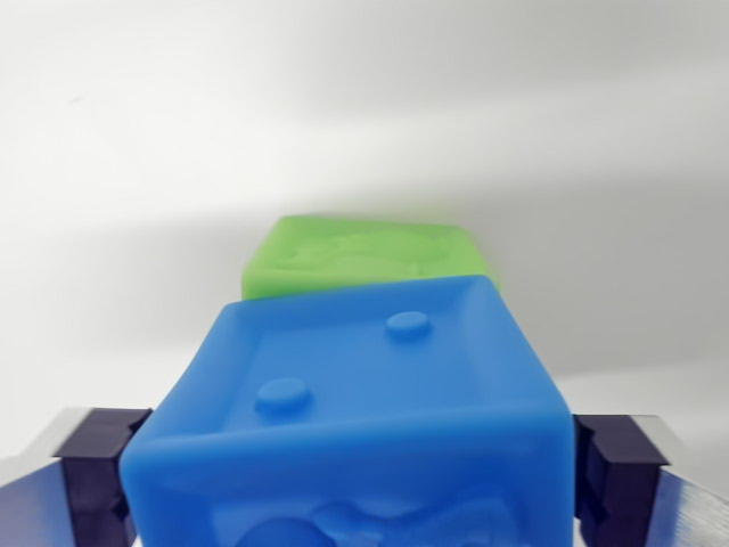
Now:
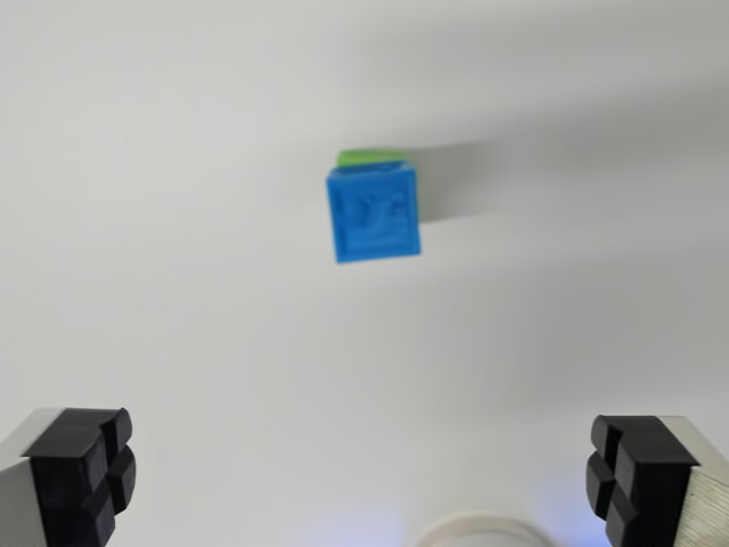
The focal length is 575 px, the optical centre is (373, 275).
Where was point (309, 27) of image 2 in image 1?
out of view
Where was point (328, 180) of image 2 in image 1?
[136, 462]
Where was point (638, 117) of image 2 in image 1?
out of view
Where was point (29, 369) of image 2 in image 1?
out of view
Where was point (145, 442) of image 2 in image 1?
out of view
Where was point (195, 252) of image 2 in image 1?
out of view
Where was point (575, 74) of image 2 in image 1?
out of view
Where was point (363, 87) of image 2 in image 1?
[334, 45]
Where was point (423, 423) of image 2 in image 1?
out of view
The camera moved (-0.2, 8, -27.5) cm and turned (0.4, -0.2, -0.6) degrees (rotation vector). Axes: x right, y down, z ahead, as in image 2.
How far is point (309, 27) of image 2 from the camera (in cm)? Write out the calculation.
In image 1: out of view, so can't triangulate
Estimated depth ≈ 41.7 cm
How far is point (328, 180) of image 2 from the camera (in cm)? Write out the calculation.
In image 1: (136, 462)
Lens distortion: small
Corrected for the turn = (136, 462) rotated by (-0.4, 0.2, 0.6) degrees = (136, 464)
Shift in y = 464 − 180 = 284 px
Pixels from centre = 464 − 275 = 189 px
Depth = (focal length × move down − pixels from centre × move ahead) ÷ shift = (575 × 8 − 189 × (-27.5)) ÷ 284 = (4600 − (-5197.5)) ÷ 284 = 9797.5 ÷ 284 = 34.5 cm
